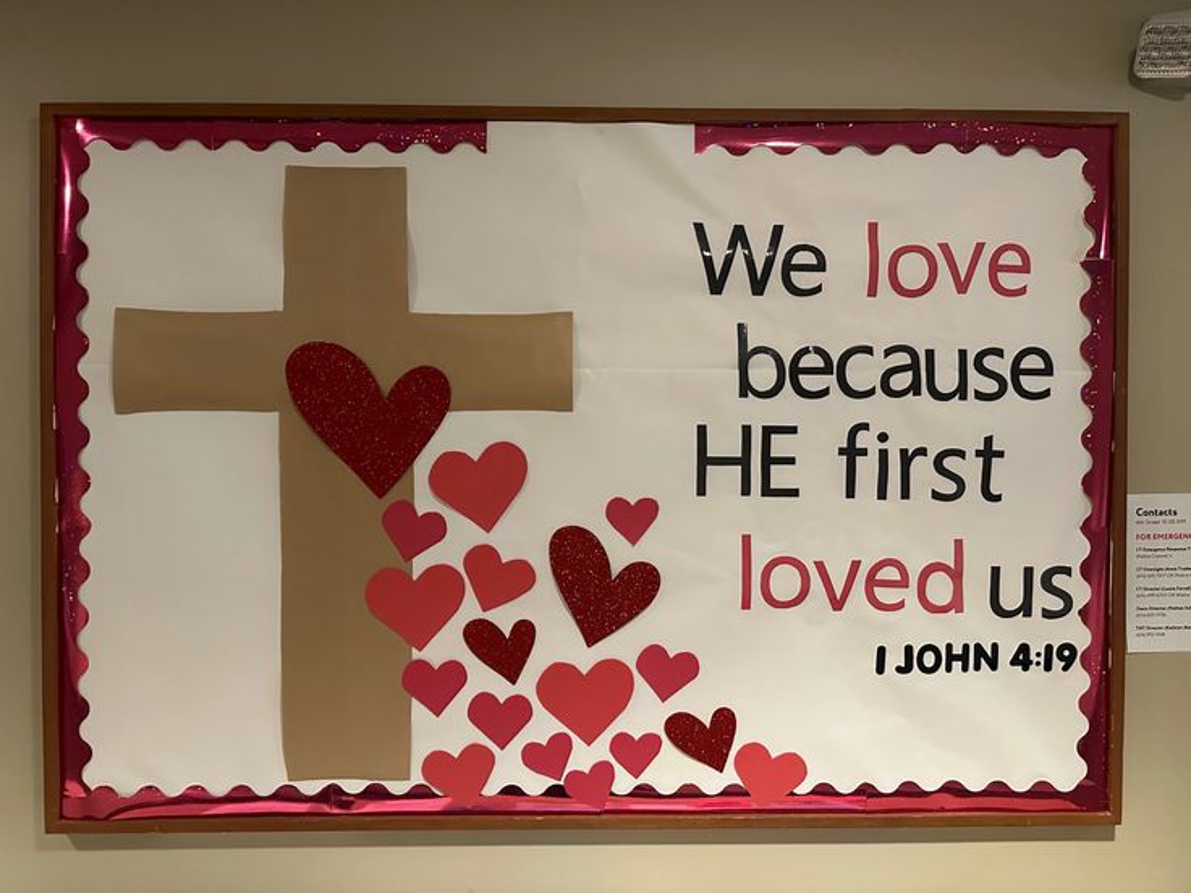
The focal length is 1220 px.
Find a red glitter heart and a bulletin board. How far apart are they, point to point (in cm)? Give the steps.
Red glitter heart: pixel (366, 410), depth ≈ 204.2 cm
Bulletin board: pixel (584, 469), depth ≈ 206.3 cm
Offset across the image ≈ 37.9 cm
Depth offset = 206.3 - 204.2 = 2.1 cm
Total distance = √(offset across the image² + depth offset²) = √(37.9² + 2.1²) = 38.0 cm
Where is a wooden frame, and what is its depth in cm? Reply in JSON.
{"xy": [583, 824], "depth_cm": 207.7}
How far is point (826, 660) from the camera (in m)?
2.078
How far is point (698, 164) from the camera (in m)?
2.050
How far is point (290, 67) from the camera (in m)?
2.062
